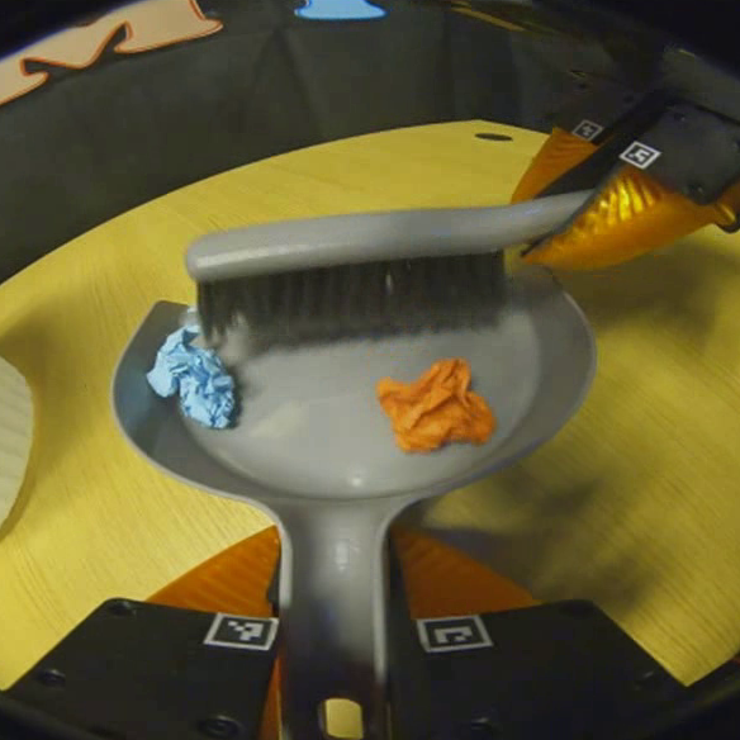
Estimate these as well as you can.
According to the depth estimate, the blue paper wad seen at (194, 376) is 0.181 m from the camera.
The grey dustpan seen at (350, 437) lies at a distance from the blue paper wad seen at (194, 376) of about 0.081 m.
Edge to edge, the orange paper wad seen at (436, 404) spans 0.042 m.
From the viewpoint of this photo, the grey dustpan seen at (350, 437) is 0.174 m away.
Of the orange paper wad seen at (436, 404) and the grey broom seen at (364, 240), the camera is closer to the grey broom.
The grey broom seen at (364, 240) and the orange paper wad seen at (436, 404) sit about 0.082 m from each other.
